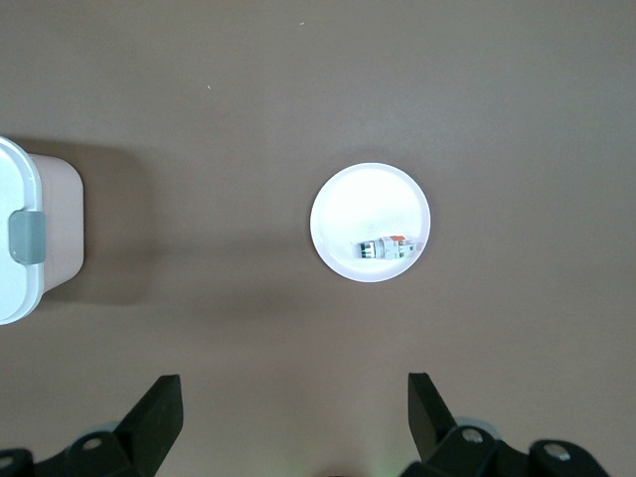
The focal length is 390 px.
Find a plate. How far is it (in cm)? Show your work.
Position in the image: (372, 201)
Endpoints: (310, 222), (429, 222)
Apparent size = 429 - 310 = 119 px
Real size ≈ 18.5 cm
Distance = focal length × real size / apparent size = 390 × 18.5 / 119 = 60.6 cm
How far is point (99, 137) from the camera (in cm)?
59.4
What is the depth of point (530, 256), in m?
0.615
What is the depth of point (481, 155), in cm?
59.1
